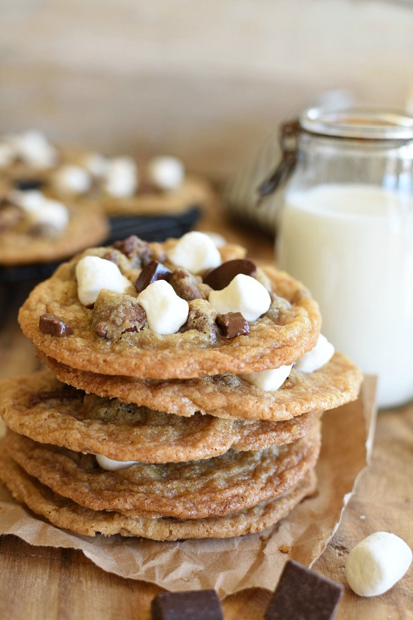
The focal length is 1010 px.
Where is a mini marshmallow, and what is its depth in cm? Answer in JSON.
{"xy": [377, 563], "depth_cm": 26.7}
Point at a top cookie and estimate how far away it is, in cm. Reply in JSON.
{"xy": [176, 307], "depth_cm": 26.9}
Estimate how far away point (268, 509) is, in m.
0.290
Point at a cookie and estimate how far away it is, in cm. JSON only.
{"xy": [225, 390], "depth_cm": 27.0}
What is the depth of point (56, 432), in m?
0.272
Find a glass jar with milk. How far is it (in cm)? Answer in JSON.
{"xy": [354, 238], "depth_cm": 34.7}
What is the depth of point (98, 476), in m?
0.282
